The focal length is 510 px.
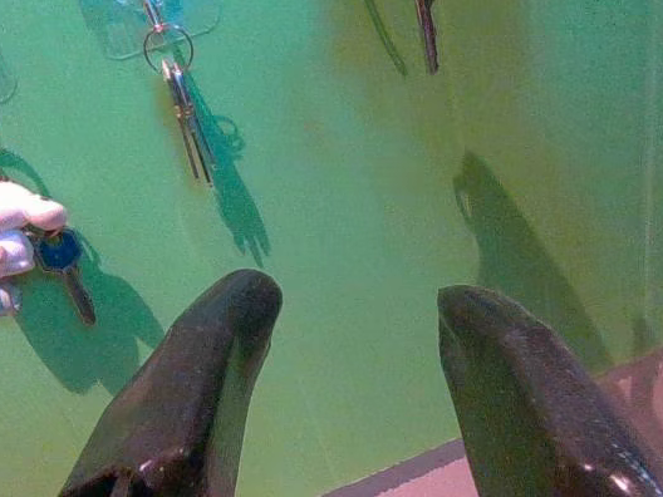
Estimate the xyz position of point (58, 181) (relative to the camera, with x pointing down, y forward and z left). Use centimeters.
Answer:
(-2.9, 22.0, 11.9)

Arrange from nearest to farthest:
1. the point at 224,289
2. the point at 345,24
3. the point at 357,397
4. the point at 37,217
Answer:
1. the point at 224,289
2. the point at 37,217
3. the point at 345,24
4. the point at 357,397

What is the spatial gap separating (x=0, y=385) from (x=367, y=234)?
200 millimetres

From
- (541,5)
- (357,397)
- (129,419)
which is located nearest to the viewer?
(129,419)

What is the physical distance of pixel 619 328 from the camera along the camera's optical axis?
363 millimetres

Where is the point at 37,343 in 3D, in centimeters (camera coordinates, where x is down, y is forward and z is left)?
(4.6, 24.3, 14.3)

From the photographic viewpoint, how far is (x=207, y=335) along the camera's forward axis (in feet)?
0.241

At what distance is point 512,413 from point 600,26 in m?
0.272

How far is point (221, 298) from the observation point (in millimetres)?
86

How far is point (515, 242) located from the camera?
309 millimetres

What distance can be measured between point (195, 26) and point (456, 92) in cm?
13.0

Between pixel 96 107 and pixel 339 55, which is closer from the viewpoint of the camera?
pixel 96 107

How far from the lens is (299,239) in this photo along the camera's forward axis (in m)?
0.266

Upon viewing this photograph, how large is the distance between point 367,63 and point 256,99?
0.055 meters

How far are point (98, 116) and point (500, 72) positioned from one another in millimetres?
194

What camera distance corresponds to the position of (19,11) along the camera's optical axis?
0.193 meters

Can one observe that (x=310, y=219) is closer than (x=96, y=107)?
No

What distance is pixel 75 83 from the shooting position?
0.683 ft

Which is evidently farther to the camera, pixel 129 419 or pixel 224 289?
pixel 224 289

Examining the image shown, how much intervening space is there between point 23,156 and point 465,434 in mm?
208

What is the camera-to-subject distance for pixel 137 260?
244mm

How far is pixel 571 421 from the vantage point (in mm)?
62

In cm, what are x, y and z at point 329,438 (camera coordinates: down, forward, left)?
(12.0, 32.3, 0.1)
